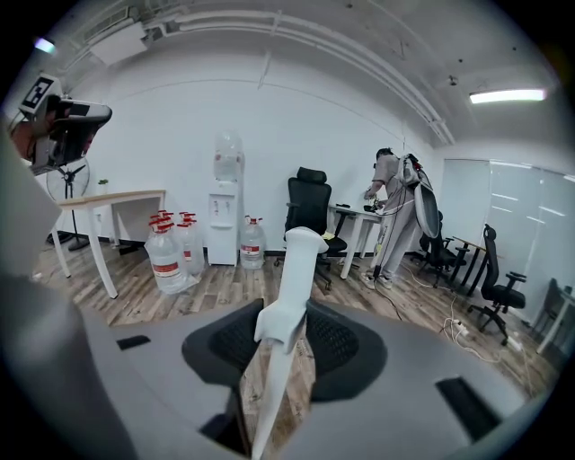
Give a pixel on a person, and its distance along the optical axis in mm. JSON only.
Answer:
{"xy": [395, 211], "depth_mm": 1064}

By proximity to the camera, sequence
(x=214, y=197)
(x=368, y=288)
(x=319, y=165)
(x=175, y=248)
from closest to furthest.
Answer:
(x=175, y=248) → (x=214, y=197) → (x=368, y=288) → (x=319, y=165)

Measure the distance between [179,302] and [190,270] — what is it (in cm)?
34.7

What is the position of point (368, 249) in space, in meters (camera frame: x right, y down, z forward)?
(1.303, 0.265, 2.040)

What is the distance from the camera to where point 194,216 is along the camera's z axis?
1.211 meters

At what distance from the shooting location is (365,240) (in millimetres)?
1967

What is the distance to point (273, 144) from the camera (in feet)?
4.350

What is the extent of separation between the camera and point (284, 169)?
143.5cm

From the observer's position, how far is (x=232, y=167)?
1133 mm

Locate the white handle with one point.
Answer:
[292, 288]

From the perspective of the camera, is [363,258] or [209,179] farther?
[363,258]

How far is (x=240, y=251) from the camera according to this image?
1.375m

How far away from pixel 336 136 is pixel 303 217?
115.0 centimetres

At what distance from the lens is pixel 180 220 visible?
1050 millimetres

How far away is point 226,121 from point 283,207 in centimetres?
115.4

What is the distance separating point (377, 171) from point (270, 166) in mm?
1114

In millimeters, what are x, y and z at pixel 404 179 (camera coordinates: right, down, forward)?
(1028, -481, 950)

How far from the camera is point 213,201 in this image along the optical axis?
1.121 meters

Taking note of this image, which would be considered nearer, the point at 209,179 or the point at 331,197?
the point at 209,179
